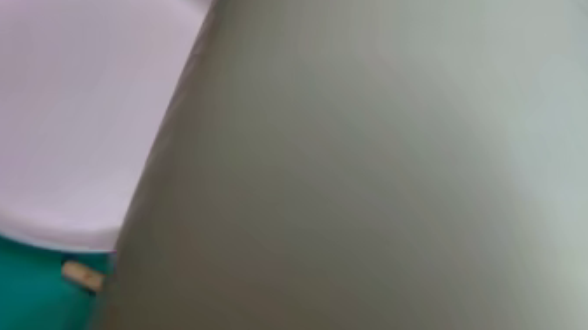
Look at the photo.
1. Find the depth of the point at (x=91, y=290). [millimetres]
Approx. 295 millimetres.
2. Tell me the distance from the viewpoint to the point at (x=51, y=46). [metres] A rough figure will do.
Approx. 0.33 metres.
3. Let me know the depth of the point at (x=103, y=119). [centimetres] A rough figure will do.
Approx. 32 centimetres.
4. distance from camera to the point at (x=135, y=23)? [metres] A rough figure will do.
Approx. 0.35 metres.
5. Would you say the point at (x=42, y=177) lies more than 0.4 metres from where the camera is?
No.
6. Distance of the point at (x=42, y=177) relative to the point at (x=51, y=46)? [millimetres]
Approx. 76 millimetres.
